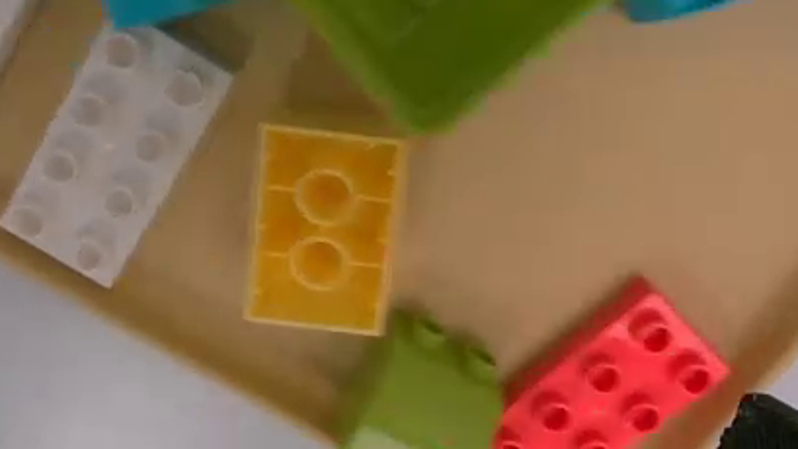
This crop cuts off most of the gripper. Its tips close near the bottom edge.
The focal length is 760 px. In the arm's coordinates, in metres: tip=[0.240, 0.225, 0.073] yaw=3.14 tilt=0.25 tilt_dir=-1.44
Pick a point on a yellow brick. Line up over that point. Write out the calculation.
Yellow brick: at (322, 227)
Going straight down, the gripper lands at: (363, 237)
Error right in the image ≈ -0.010 m
Error up in the image ≈ 0.002 m
Image right, in the arm's axes = (cos(yaw), sin(yaw)) = (cos(3.14), sin(3.14)) = (-1.000, 0.002)
Image up, in the arm's axes = (-sin(yaw), cos(yaw)) = (-0.002, -1.000)
Move = error right × image right + error up × image up = -0.010 × (-1.000, 0.002) + 0.002 × (-0.002, -1.000) = (0.010, -0.002) m
New position = tip + move = (0.240, 0.225) + (0.010, -0.002) = (0.250, 0.223) m
Distance to move = √(0.010² + (-0.002)²) = 0.010 m
Lined up before moving (within 0.02 m)? 0.010 < 0.02, so yes
